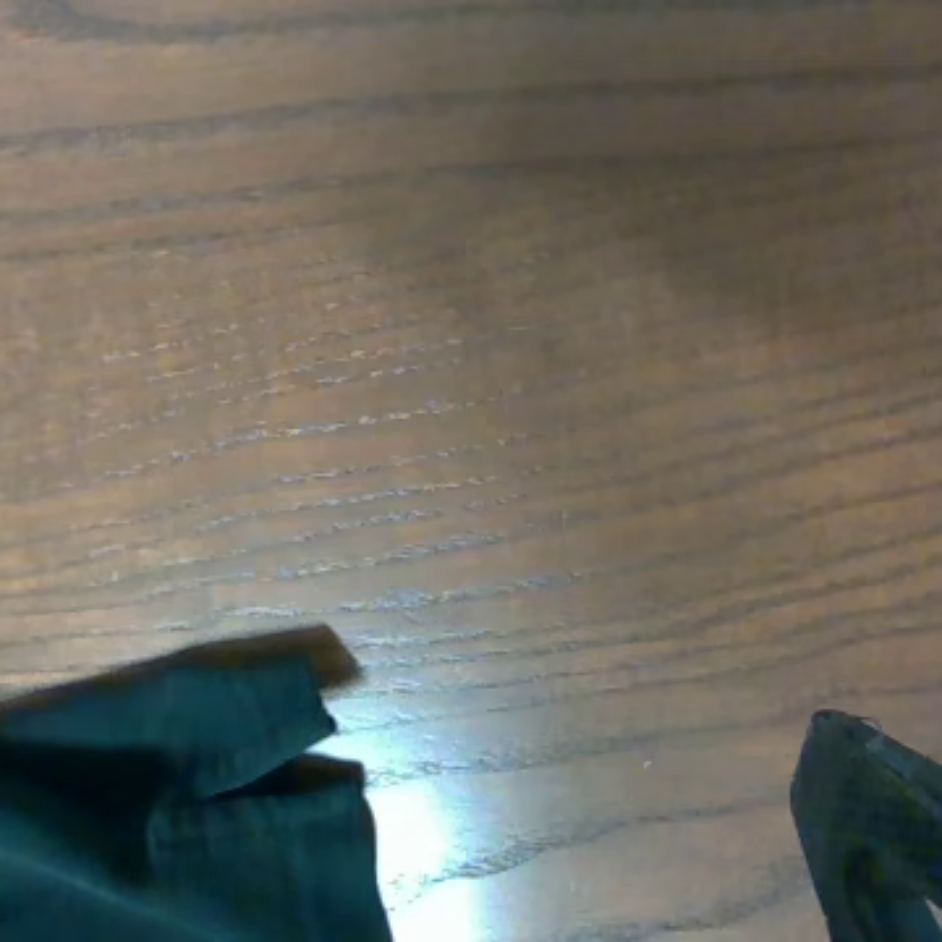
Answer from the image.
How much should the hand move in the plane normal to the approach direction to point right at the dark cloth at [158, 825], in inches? In the gripper frame, pointing the fingers straight at the dark cloth at [158, 825] calls for a shift of 2.2 in left and 3.9 in down.
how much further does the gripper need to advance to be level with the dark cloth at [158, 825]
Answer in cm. The gripper's remaining advance to be level with the dark cloth at [158, 825] is 8.4 cm.
